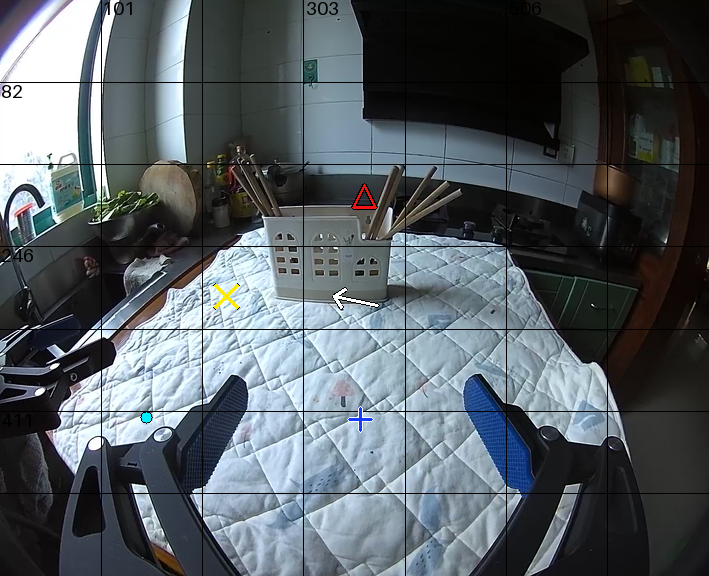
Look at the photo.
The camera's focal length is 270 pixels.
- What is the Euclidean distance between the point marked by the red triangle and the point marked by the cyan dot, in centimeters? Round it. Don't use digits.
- One hundred seventeen centimetres
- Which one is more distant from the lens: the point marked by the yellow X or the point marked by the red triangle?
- The point marked by the red triangle
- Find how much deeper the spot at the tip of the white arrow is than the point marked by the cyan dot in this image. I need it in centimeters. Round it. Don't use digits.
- Twenty centimetres
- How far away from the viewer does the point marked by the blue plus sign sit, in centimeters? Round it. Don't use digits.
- Twenty-six centimetres
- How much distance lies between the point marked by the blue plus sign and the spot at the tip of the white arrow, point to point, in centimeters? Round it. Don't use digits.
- Twenty-two centimetres
